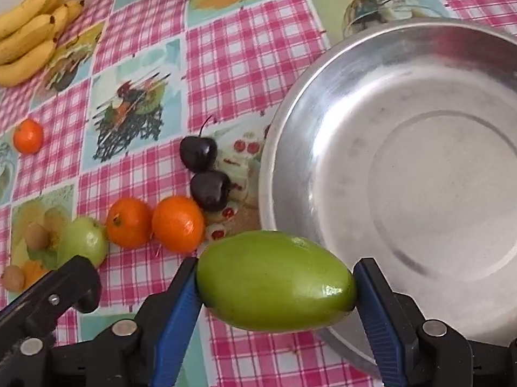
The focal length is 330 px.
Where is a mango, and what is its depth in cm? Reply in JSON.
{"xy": [258, 280], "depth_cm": 10.0}
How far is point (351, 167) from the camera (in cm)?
20.8
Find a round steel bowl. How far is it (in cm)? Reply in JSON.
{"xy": [435, 148], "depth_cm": 19.8}
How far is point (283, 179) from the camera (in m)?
0.191
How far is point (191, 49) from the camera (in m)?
0.291
